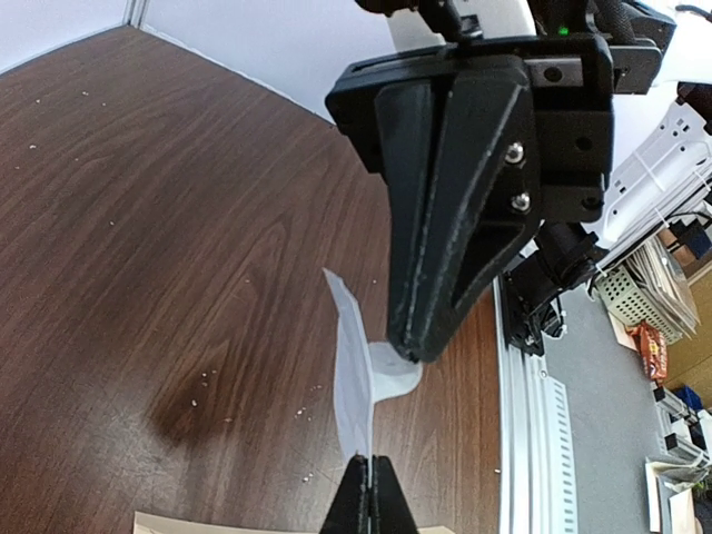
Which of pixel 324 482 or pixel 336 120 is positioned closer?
pixel 336 120

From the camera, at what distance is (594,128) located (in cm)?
9.9

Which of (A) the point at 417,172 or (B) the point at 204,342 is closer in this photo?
(A) the point at 417,172

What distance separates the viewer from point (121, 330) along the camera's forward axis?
0.715 ft

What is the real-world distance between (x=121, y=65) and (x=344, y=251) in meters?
0.401

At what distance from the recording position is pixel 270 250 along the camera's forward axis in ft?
1.080

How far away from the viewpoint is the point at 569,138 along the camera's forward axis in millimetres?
107

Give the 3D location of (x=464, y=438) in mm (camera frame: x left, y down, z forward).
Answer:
(-90, 147, 314)

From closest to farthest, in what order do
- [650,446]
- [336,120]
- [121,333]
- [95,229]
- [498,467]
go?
[336,120], [121,333], [95,229], [498,467], [650,446]

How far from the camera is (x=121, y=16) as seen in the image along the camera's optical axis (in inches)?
17.40

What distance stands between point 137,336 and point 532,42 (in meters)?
0.269

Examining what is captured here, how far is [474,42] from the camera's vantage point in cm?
10.3

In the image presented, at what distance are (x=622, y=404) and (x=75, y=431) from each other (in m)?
0.702

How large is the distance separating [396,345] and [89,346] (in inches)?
8.69

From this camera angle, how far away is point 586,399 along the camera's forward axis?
17.62 inches

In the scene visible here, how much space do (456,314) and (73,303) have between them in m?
0.252

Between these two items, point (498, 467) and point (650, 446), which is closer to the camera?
point (498, 467)

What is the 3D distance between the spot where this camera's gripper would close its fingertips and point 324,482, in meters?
0.166

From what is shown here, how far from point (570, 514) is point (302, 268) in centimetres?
38.8

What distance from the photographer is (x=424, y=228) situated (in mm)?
90

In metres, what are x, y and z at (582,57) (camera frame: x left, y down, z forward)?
(-0.066, -0.067, 0.087)

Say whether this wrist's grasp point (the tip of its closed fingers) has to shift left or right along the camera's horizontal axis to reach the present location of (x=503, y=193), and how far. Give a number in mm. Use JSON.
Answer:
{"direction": "right", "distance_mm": 43}

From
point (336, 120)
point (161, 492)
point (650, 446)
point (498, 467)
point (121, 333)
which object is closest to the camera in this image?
point (336, 120)

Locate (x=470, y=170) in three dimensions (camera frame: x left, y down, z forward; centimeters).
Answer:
(-2.6, -2.7, 8.8)

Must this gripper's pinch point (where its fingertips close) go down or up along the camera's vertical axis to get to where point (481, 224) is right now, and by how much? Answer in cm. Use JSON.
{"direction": "up", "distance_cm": 7.2}

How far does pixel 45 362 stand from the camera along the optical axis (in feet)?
0.574

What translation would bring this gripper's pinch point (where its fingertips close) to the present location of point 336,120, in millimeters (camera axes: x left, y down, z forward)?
(12, -111, 36)
